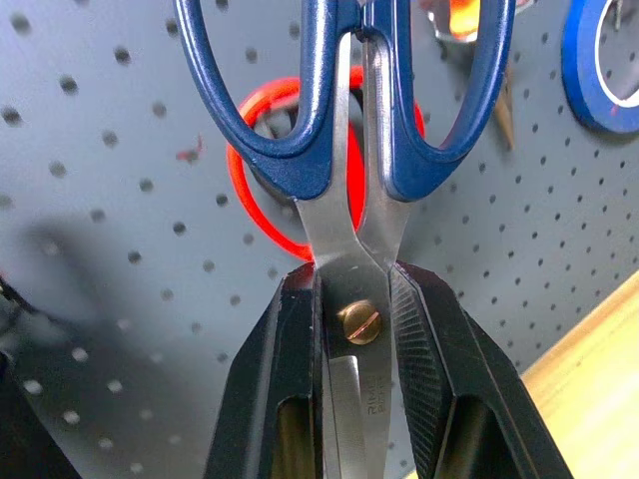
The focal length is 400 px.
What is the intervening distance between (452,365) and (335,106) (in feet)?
0.175

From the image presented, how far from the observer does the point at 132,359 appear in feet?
0.645

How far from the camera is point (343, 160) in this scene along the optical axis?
8.2 centimetres

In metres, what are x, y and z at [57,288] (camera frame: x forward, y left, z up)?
(0.173, 0.116, -0.021)

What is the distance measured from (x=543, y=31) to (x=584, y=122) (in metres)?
0.072

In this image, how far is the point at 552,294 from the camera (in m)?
0.306

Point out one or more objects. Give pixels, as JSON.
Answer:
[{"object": "scissors", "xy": [360, 225]}]

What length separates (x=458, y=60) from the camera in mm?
207

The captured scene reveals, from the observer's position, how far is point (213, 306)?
20.4cm

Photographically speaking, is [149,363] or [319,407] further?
[149,363]

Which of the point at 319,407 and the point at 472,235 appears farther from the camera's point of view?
the point at 472,235

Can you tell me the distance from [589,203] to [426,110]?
0.565ft

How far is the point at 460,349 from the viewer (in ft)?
0.219

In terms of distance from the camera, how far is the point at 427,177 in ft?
0.282

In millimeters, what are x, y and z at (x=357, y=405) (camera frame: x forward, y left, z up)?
(102, -10, -43)

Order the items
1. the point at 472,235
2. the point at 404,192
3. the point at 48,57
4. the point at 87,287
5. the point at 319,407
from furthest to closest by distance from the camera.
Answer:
the point at 472,235 → the point at 87,287 → the point at 48,57 → the point at 404,192 → the point at 319,407

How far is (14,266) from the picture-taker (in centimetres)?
16.4

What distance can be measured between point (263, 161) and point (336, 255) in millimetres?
28
